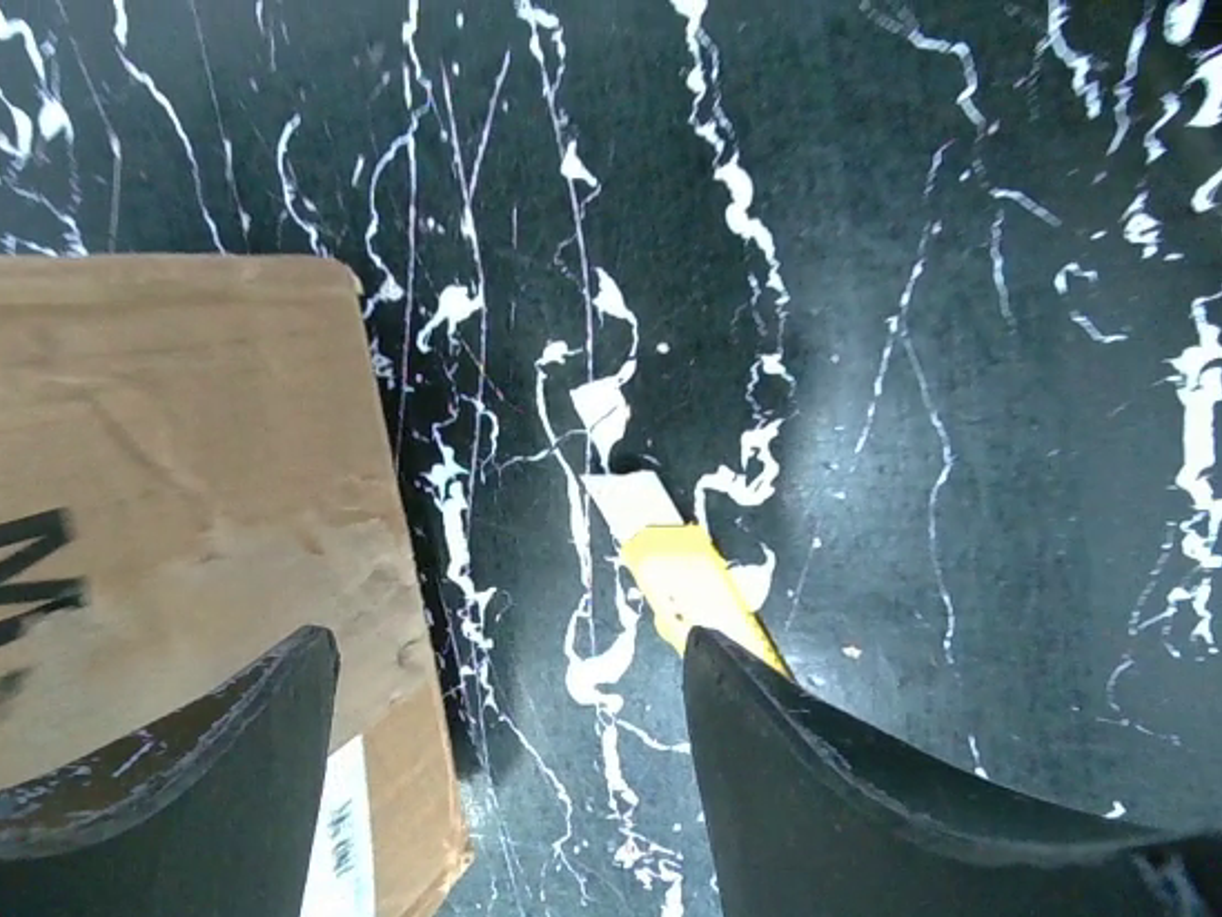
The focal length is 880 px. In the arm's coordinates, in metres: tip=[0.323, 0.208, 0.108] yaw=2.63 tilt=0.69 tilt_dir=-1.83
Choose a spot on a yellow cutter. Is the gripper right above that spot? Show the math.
Yellow cutter: at (704, 575)
Spot straight below the gripper: (589, 543)
Error right in the picture ≈ 0.031 m
Error up in the picture ≈ -0.007 m
Picture right, in the arm's axes = (cos(yaw), sin(yaw)) = (cos(2.63), sin(2.63)) = (-0.872, 0.490)
Picture up, in the arm's axes = (-sin(yaw), cos(yaw)) = (-0.490, -0.872)
Move = error right * picture right + error up * picture up = 0.031 * (-0.872, 0.490) + (-0.007) * (-0.490, -0.872) = (-0.024, 0.021) m
Goal = tip + move = (0.323, 0.208) + (-0.024, 0.021) = (0.299, 0.229) m
Length of the move = sqrt((-0.024)^2 + 0.021^2) = 0.032 m
Lined up (within 0.02 m)? 0.032 >= 0.02, so no
